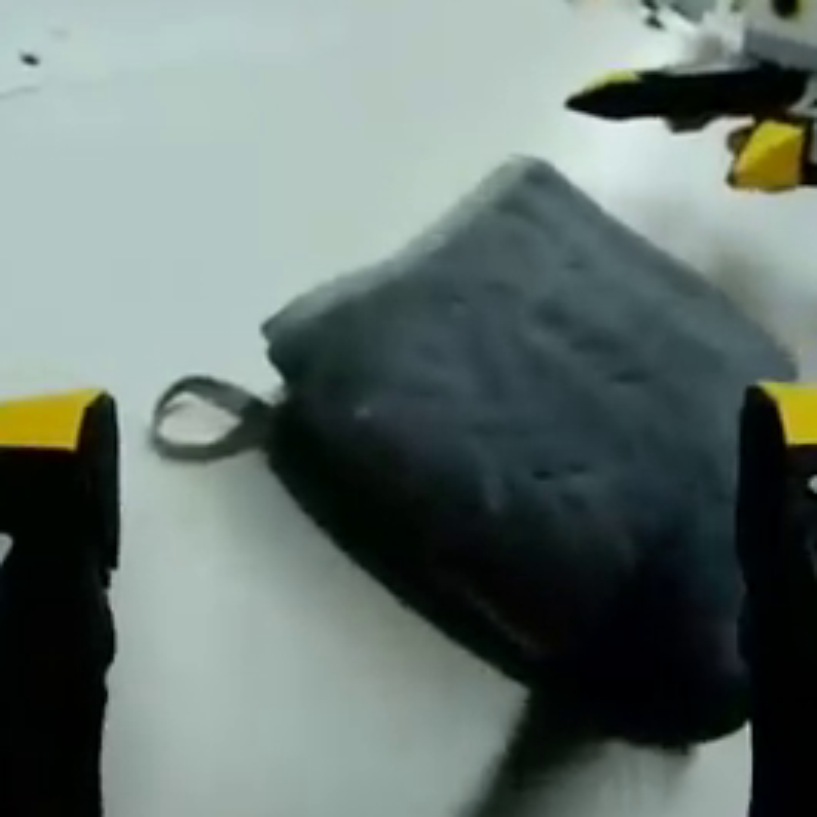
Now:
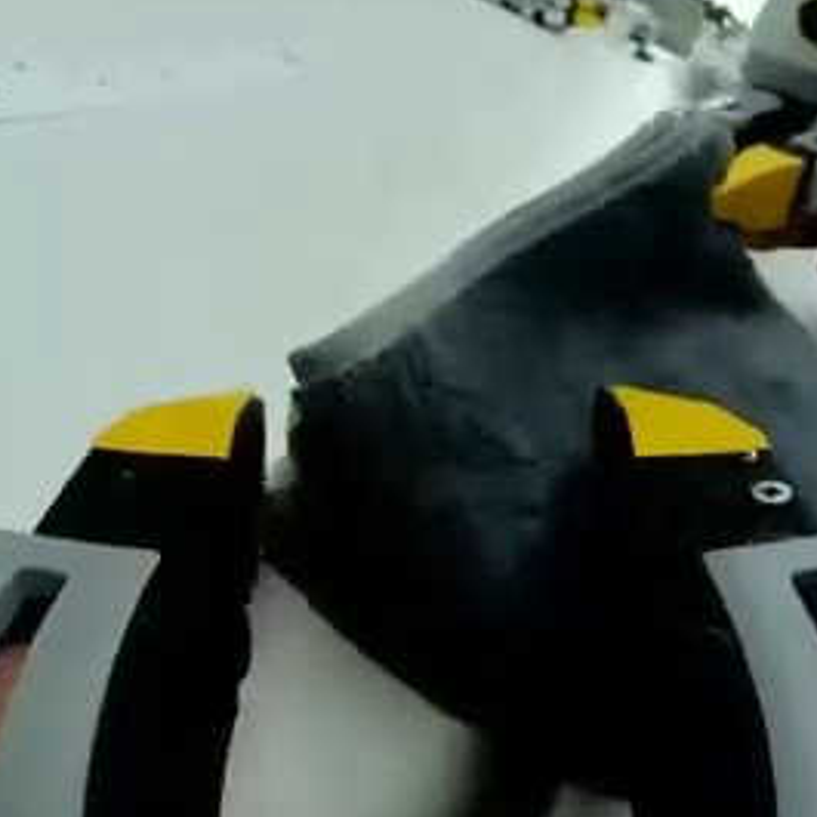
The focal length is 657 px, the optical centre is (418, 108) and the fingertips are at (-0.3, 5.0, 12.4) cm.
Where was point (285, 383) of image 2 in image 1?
[260, 351]
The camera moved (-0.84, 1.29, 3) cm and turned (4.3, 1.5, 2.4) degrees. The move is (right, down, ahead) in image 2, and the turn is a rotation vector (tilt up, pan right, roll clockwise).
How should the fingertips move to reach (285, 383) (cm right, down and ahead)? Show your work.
Same point in image 1: (260, 351)
Lens distortion: too large to triangulate
Estimated depth ≈ 17.6 cm
Right of the camera ≈ -3.9 cm
Down from the camera ≈ 8.0 cm
Offset = (right, down, depth) − fingertips = (-3.9, 8.0, 17.6) − (-0.3, 5.0, 12.4) = (-3.6, 3.0, 5.2) cm
Between the fingers? no
